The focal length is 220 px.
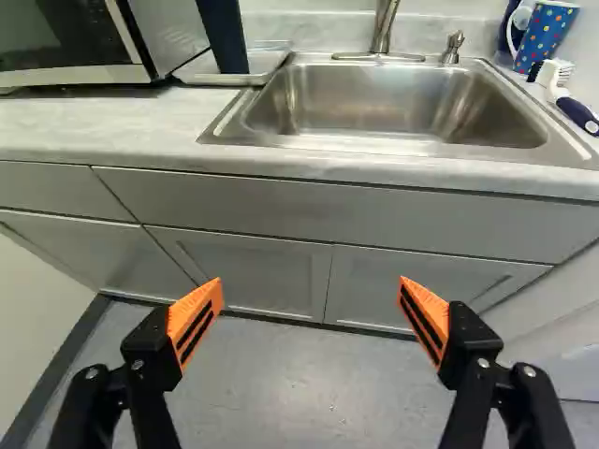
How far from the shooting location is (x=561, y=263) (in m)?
0.45

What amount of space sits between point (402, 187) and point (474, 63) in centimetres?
57.2

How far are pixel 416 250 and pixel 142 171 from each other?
0.55 m

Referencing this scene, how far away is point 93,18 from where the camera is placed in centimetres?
39.0

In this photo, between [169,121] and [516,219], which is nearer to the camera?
[516,219]

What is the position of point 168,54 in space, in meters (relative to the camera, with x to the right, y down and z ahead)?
(-0.315, -0.405, 0.493)

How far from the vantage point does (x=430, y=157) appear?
331 millimetres

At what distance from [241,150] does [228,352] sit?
3.031ft

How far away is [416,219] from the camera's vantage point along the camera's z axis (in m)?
0.40

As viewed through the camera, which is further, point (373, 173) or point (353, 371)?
point (353, 371)

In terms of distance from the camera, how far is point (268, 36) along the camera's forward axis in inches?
27.35

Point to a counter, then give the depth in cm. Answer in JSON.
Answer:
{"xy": [93, 121], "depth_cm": 44.1}

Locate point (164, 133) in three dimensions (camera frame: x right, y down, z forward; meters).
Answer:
(-0.258, -0.181, 0.398)

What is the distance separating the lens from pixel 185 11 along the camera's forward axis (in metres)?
0.51

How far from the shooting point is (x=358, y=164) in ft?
1.10

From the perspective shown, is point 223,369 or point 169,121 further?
point 223,369

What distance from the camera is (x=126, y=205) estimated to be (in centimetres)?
48.0

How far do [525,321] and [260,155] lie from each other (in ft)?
2.37
